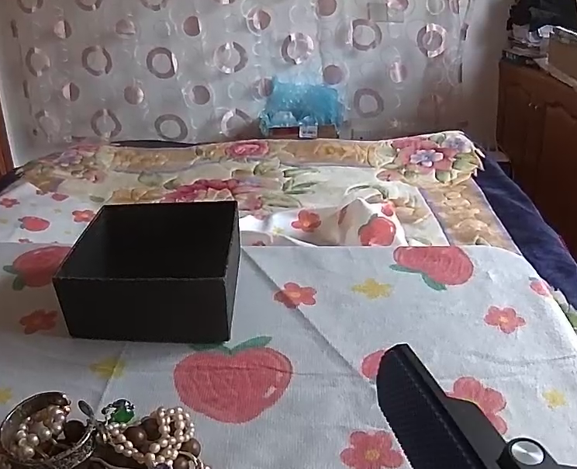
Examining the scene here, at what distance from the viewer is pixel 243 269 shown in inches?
16.88

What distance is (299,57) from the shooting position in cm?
208.9

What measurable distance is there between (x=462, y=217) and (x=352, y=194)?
29.4 centimetres

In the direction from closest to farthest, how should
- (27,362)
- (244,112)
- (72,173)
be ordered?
(27,362) < (72,173) < (244,112)

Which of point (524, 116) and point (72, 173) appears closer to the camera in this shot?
point (72, 173)

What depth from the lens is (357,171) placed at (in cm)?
136.2

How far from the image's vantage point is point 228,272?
33.7 cm

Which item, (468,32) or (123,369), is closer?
(123,369)

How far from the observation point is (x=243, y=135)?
7.318ft

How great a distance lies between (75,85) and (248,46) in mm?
862

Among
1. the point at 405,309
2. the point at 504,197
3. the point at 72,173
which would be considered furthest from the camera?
the point at 72,173

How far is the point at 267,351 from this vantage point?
333mm

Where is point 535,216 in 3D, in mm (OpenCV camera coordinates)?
(633, -39, 1096)

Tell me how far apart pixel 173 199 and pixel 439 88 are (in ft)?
4.80

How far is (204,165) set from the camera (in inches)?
55.96

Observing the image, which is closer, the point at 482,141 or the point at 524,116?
the point at 524,116

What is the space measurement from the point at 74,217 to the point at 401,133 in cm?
159.1

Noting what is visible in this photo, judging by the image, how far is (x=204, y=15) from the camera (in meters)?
1.96

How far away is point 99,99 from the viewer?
211.1 centimetres

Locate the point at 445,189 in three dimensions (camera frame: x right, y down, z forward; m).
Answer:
(0.433, -0.118, 1.253)

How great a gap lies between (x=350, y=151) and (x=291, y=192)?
313mm

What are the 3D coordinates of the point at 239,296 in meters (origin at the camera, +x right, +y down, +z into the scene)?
(-0.040, 0.051, 0.391)

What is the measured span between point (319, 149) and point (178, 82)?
3.187 feet
